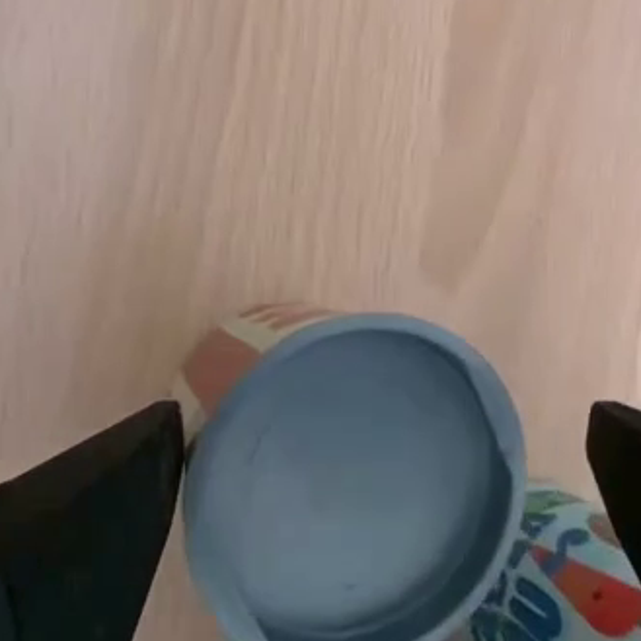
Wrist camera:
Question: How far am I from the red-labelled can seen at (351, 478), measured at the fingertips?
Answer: 17 millimeters

